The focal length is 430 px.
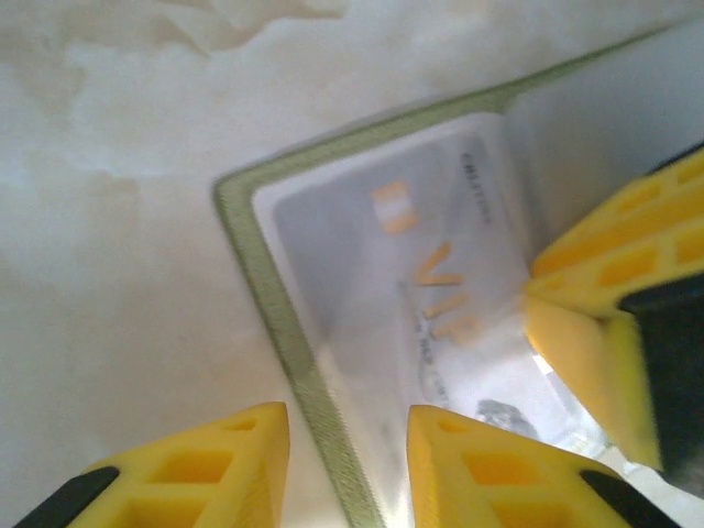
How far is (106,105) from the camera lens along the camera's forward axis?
0.095 meters

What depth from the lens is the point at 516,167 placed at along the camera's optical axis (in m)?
0.117

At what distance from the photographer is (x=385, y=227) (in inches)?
4.30

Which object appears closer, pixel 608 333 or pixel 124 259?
pixel 608 333

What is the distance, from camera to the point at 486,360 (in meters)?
0.112

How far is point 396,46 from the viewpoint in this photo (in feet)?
0.361

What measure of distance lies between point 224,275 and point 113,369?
3.2cm

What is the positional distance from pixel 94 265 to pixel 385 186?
0.070 metres

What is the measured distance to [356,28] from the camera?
0.108 m

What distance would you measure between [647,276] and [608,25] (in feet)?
0.306

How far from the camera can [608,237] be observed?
96mm

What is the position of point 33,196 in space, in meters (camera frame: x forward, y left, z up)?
(0.092, 0.067, 0.015)

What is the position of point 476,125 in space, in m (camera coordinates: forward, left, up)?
(0.115, -0.035, 0.038)

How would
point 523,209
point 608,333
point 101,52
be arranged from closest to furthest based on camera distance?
point 608,333 → point 101,52 → point 523,209

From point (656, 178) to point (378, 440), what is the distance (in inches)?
3.59

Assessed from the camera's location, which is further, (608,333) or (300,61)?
(300,61)

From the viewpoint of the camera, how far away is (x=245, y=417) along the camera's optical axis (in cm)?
8.2

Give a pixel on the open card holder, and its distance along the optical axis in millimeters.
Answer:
(275, 319), 104 millimeters
